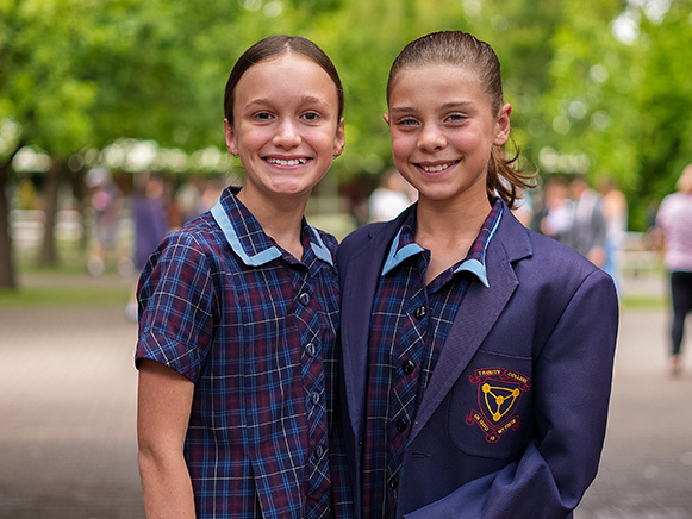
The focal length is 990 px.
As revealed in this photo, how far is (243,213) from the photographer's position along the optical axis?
2.19m

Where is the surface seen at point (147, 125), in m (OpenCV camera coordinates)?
(-3.85, -2.59, 19.19)

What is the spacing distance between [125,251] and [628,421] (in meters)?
18.2

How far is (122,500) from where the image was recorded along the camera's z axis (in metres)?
5.85

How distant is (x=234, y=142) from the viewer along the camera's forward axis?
2248 millimetres

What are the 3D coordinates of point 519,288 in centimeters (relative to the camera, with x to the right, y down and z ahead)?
(36, 6, 206)

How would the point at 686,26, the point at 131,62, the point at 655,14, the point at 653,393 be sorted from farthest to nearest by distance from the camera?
the point at 655,14 → the point at 686,26 → the point at 131,62 → the point at 653,393

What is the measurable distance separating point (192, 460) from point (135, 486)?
14.1 feet

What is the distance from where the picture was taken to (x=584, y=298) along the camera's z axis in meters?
2.01

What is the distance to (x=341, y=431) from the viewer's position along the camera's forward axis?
2227 millimetres

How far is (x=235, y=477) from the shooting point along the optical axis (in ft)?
6.75

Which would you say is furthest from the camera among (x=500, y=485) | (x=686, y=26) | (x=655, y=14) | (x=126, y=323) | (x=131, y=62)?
(x=655, y=14)

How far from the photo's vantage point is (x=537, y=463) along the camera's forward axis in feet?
6.49

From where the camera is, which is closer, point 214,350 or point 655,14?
point 214,350

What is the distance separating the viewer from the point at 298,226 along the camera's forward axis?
2270 mm

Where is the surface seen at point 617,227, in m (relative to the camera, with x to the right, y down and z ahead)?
(4.24, -0.49, 15.59)

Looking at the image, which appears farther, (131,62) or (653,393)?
(131,62)

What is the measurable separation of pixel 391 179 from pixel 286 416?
32.6 feet

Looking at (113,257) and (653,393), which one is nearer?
(653,393)

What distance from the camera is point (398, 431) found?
2.13 meters

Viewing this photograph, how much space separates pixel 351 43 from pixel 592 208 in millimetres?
19281

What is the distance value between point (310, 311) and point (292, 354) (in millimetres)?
106

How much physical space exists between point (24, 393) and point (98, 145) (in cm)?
1203
